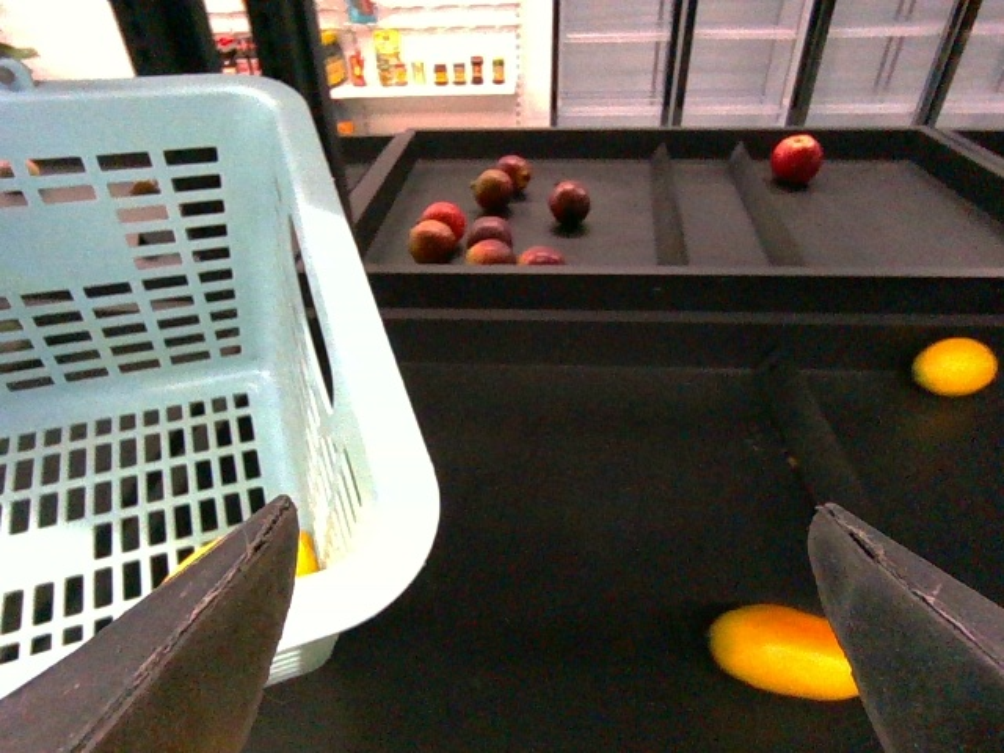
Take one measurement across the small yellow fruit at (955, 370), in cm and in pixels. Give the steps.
Physical size ≈ 6.7 cm
Endpoints: (955, 338), (955, 396)
Apparent size = 396 − 338 = 58 px
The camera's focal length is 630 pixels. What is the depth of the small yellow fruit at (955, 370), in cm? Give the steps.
Distance = focal length × physical size / apparent size = 630 × 6.7 / 58 = 72.8 cm
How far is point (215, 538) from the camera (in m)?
0.347
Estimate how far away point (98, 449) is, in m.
0.383
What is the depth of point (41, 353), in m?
0.353
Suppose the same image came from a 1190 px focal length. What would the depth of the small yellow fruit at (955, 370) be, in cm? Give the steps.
Distance = focal length × physical size / apparent size = 1190 × 6.7 / 58 = 137.5 cm
